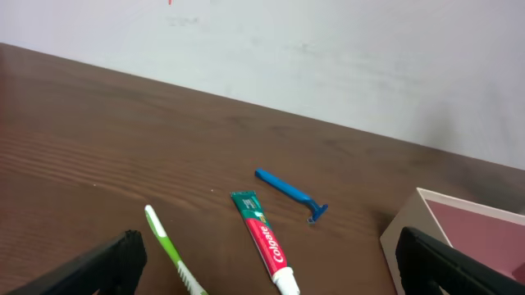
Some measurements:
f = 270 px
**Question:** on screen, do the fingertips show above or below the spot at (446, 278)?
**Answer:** above

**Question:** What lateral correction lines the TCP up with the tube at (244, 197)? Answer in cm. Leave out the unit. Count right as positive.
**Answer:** -2.4

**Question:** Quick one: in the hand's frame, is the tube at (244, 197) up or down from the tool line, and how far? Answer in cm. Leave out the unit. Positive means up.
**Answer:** -13.1

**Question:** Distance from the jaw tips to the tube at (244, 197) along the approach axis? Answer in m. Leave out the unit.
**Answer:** 0.202

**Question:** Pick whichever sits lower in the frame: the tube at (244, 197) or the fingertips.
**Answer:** the fingertips

